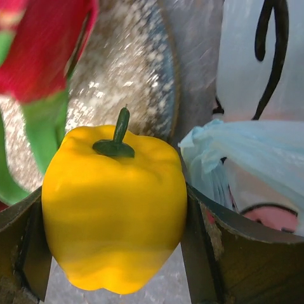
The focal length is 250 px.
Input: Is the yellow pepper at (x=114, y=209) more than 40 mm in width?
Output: yep
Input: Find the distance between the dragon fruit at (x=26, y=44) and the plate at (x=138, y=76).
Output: 81 mm
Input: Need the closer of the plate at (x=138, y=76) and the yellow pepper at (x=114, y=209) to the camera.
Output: the yellow pepper
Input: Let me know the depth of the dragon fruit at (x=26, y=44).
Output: 98 mm
